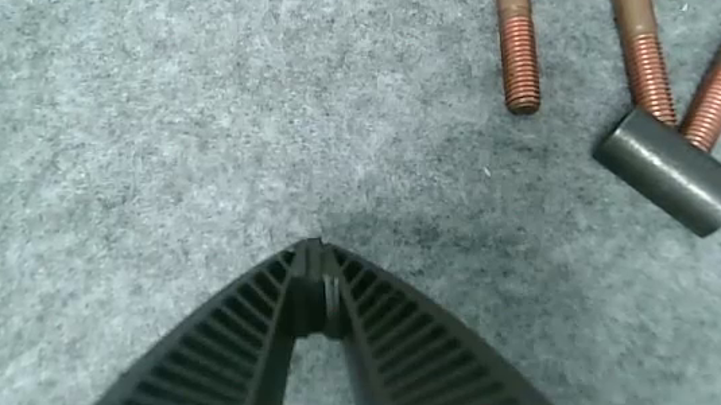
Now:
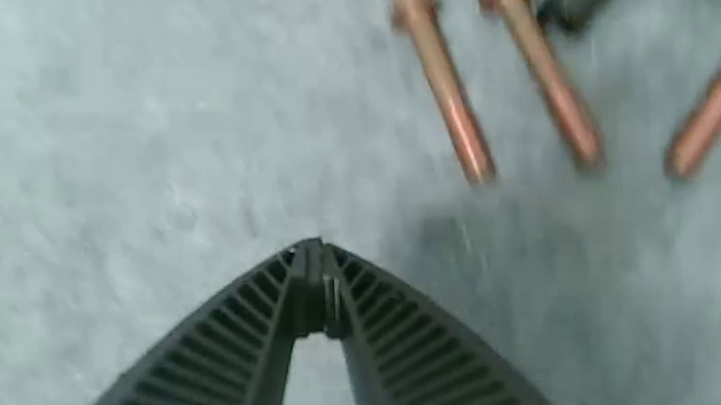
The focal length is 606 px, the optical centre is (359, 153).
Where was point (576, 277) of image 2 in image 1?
[592, 247]
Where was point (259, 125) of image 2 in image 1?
out of view
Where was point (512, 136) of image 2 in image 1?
[568, 77]
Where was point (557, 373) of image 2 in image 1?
[543, 338]
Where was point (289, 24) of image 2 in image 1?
out of view
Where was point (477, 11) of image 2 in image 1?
out of view
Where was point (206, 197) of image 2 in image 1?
[203, 38]
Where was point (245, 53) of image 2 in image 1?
out of view
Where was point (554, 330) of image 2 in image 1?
[553, 294]
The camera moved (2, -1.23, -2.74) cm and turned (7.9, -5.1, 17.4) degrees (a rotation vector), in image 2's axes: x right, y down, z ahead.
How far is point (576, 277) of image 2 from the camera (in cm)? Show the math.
In image 1: (592, 247)
Lens distortion: small
With the camera's turn undone = (592, 247) rotated by (-7.9, 5.1, -17.4) degrees = (694, 251)
Shift in x = 694 - 576 = 118 px
Pixels from centre = 694 - 359 = 335 px
Depth = (focal length * move right - pixels from centre * move ahead) / shift = (606 * 2 - 335 * (-2.74)) / 118 = (1212 - (-917.9)) / 118 = 2129.9 / 118 = 18.1 cm
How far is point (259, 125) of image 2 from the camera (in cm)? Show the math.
In image 1: out of view, so can't triangulate
Estimated depth: about 23.1 cm
